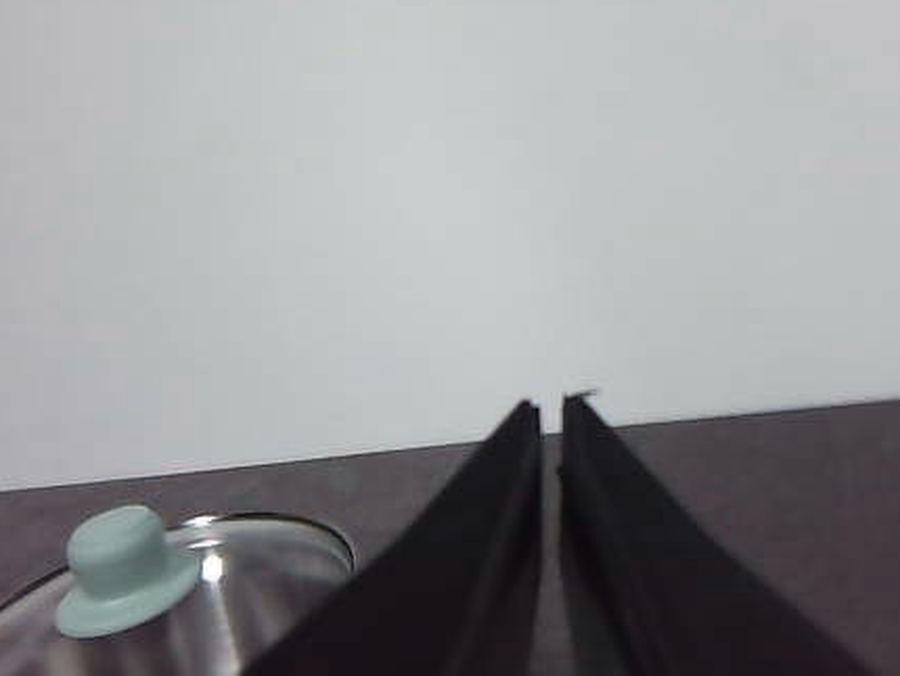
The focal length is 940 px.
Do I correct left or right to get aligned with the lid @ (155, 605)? left
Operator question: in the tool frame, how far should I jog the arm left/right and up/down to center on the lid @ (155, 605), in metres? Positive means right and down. -0.131, 0.169
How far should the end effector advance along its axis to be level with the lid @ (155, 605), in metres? 0.144
